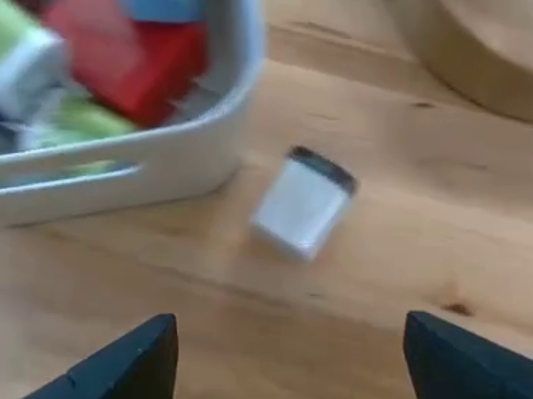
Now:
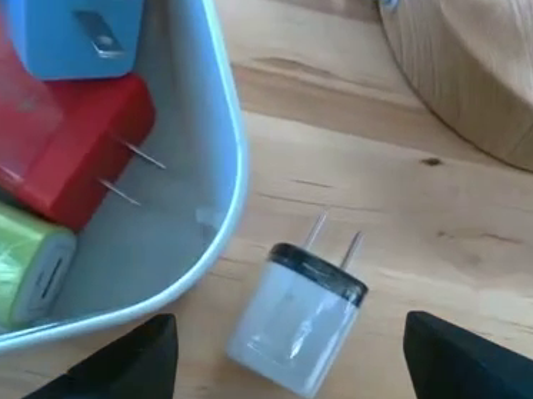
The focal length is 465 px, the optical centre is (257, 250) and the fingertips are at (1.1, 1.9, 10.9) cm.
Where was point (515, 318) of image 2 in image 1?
[486, 231]
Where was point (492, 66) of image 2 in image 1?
[469, 23]
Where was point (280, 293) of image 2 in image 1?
[290, 177]
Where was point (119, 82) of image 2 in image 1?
[186, 27]
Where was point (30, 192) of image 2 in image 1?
[120, 97]
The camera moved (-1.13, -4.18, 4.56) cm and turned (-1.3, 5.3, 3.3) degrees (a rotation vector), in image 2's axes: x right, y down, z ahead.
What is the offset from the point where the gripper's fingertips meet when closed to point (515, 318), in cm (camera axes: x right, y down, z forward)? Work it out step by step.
In image 1: (486, 231)
Lens distortion: small
With the camera's turn undone = (486, 231) rotated by (1.3, -5.3, -3.3) degrees = (433, 210)
Shift in y = 210 - 318 = -108 px
Pixels from centre = 210 - 250 = -40 px
Depth = (focal length * move down - pixels from centre * move ahead) / shift = (465 * (-4.18) - (-40) * 4.56) / (-108) = (-1943.7 - (-182.4)) / (-108) = -1761.3 / (-108) = 16.3 cm
Right of the camera = (x - centre x) * depth / focal length = (515 - 257) * 16.3 / 465 = 9.0 cm
Down from the camera = (y - centre y) * depth / focal length = (318 - 250) * 16.3 / 465 = 2.4 cm
From the fingertips = (right, down, depth) - fingertips = (9.0, 2.4, 16.3) - (1.1, 1.9, 10.9) = (7.9, 0.5, 5.4) cm
Between the fingers? no
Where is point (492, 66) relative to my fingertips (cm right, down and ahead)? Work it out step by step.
In image 1: (469, 23)
Lens distortion: small
With the camera's turn undone = (469, 23) rotated by (1.3, -5.3, -3.3) degrees = (408, 8)
Shift in x = 408 - 492 = -84 px
Pixels from centre = 408 - 257 = 151 px
Depth = (focal length * move right - pixels from centre * move ahead) / shift = (465 * (-1.13) - 151 * 4.56) / (-84) = (-525.45 - 688.56) / (-84) = -1214.01 / (-84) = 14.5 cm
Right of the camera ~ 7.5 cm
Down from the camera ~ -5.8 cm
From the fingertips = (right, down, depth) - fingertips = (7.5, -5.8, 14.5) - (1.1, 1.9, 10.9) = (6.4, -7.7, 3.6) cm
Between the fingers? no
